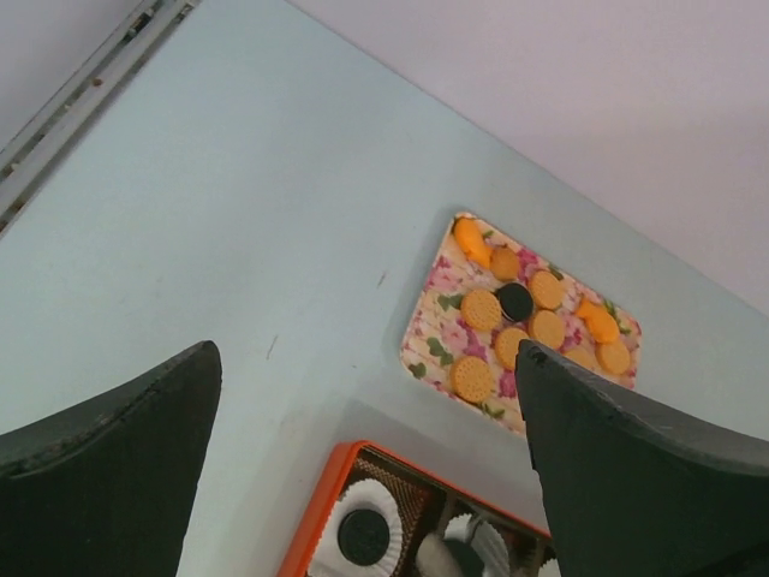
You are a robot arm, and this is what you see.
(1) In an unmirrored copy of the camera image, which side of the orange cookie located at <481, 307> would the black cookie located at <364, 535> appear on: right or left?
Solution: left
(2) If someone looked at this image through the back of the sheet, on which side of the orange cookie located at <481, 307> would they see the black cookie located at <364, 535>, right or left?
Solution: right
